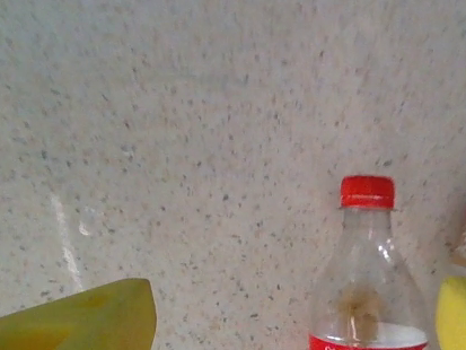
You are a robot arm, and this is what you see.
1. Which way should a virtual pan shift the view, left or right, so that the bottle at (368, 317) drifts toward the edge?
Left.
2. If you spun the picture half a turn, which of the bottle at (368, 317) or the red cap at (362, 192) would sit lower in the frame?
The red cap.
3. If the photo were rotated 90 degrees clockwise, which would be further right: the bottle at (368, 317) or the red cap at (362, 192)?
The red cap.
